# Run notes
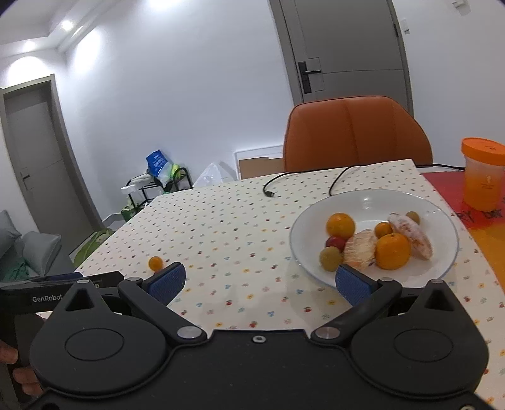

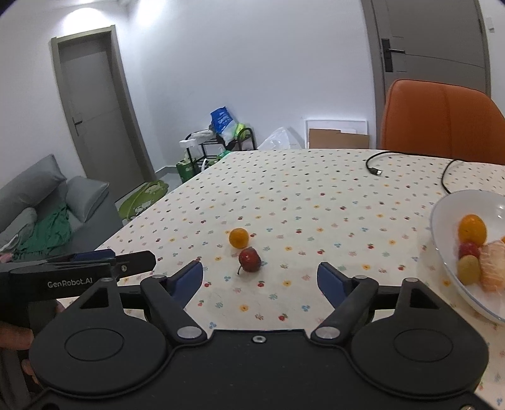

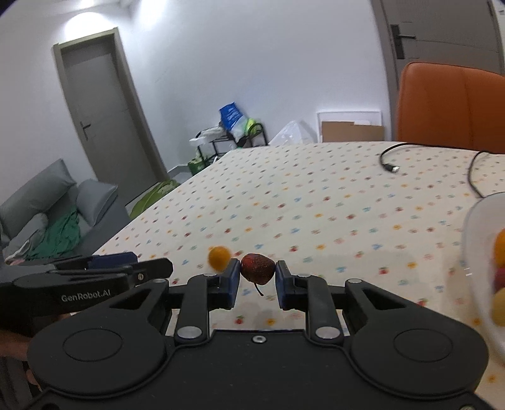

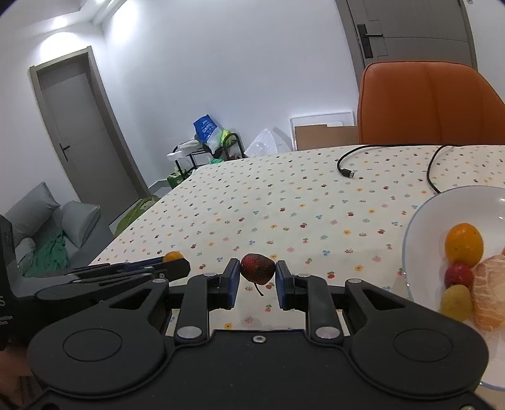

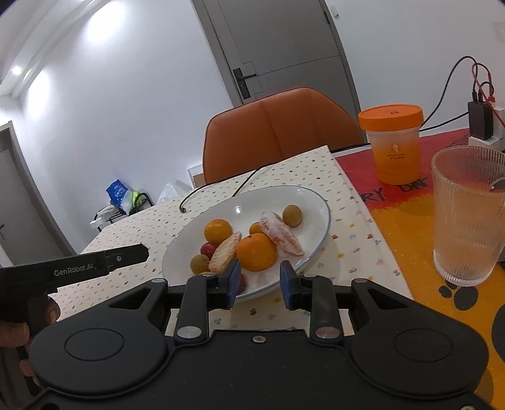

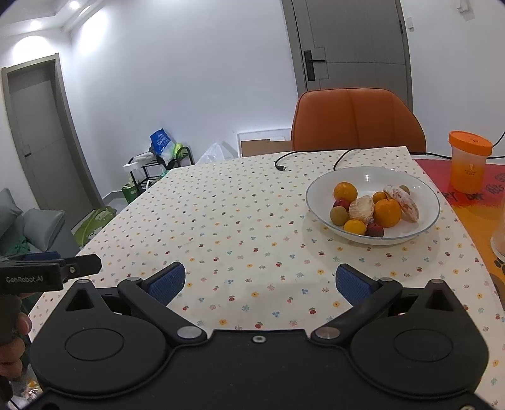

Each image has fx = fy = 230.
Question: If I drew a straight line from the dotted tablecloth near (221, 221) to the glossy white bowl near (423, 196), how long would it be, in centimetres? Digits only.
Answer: 33.7

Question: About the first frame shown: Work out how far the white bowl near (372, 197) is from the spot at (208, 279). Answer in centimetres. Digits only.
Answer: 26.1

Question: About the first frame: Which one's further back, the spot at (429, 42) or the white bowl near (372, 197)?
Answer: spot at (429, 42)

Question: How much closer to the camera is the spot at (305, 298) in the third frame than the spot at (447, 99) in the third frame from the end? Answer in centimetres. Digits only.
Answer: 30.3

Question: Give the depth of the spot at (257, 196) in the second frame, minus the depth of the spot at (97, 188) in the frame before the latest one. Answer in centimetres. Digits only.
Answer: -156.5

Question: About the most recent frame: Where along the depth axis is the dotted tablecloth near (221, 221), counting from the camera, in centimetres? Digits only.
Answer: 39.8

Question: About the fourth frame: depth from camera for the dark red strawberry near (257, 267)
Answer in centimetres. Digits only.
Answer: 13.3

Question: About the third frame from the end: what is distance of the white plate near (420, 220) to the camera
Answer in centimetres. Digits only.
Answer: 16.7

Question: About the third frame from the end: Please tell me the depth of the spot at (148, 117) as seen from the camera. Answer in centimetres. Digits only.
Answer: 216.9

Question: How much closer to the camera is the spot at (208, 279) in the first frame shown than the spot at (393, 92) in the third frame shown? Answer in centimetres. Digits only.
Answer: 88.7

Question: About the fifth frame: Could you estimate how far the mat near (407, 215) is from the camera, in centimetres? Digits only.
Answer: 24.8

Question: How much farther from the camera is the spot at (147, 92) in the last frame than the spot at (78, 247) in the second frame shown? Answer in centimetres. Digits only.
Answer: 62.3

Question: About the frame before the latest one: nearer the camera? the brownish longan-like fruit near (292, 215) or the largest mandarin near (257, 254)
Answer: largest mandarin

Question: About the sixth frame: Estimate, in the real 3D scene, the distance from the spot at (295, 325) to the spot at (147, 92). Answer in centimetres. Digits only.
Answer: 223.5

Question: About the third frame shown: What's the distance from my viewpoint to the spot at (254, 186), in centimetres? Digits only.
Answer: 35.9

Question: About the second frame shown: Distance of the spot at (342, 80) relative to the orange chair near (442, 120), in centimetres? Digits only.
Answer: 111.5

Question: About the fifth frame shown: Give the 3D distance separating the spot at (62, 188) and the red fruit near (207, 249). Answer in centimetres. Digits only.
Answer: 274.3

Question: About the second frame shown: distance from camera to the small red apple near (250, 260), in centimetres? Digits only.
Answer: 22.8

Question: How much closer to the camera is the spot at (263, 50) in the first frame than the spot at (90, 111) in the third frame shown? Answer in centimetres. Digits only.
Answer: 47.2

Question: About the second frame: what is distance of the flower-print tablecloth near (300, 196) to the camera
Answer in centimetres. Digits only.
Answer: 35.1

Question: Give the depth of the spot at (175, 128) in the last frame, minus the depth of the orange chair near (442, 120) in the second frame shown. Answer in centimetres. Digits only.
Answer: 147.6

